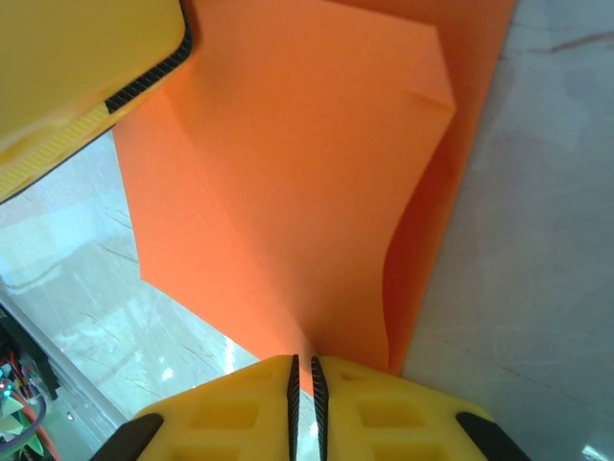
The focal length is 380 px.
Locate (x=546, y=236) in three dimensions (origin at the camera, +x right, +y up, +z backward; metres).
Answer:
(0.033, -0.001, -0.050)

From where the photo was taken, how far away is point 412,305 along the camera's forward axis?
0.223ft

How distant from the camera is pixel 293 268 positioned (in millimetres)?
84

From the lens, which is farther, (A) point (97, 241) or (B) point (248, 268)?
(A) point (97, 241)

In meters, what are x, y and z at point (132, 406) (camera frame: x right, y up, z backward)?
(-0.104, -0.108, -0.230)

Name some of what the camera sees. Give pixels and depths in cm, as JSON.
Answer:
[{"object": "paper", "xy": [289, 192], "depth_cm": 7.5}]

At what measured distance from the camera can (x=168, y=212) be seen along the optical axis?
10.7 centimetres

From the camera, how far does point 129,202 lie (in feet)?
0.391

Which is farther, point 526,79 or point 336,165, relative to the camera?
point 336,165

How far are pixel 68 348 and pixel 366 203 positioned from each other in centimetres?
29.4

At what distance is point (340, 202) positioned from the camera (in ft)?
0.224

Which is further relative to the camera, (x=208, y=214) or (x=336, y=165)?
(x=208, y=214)

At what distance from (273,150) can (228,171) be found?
0.015 meters

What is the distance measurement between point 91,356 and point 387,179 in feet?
0.824

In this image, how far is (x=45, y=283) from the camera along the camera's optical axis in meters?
0.236

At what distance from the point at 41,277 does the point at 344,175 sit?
24.3cm

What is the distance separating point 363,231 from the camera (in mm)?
68

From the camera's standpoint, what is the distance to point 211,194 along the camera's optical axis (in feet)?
0.300
